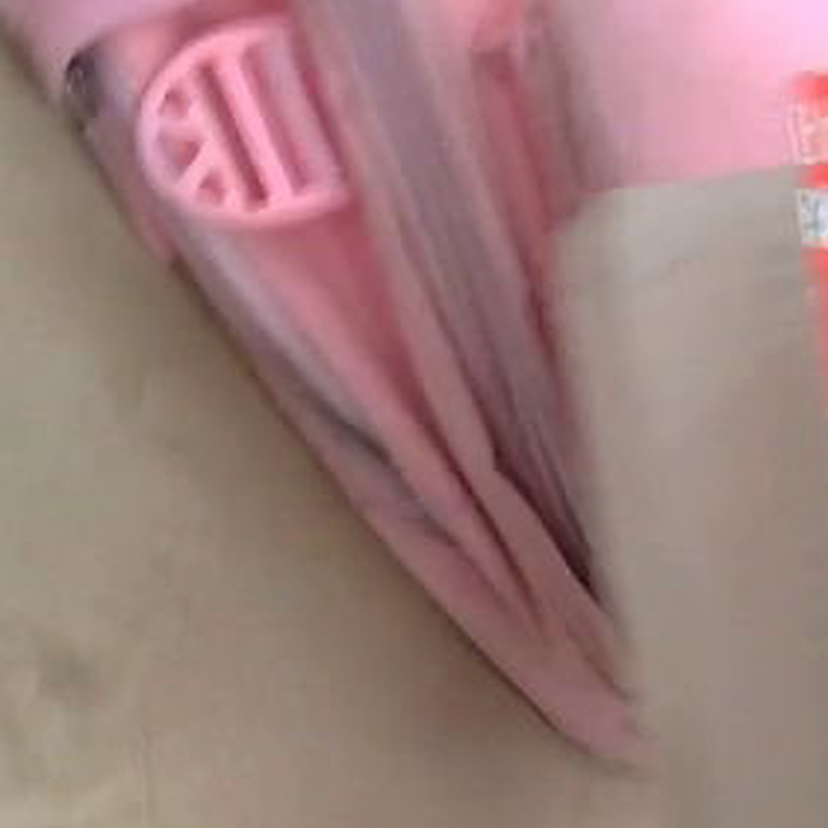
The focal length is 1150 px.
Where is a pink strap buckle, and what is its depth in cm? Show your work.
Pixel: (228, 137)
Endpoints: (142, 168), (313, 105)
Apparent size = sqrt((313 - 142)**2 + (168 - 105)**2) = 182 px
True size ~ 3.2 cm
Depth = focal length * true size / apparent size = 1150 * 3.2 / 182 = 20.2 cm
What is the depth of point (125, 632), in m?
0.205
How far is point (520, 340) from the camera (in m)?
0.238
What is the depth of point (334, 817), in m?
0.236
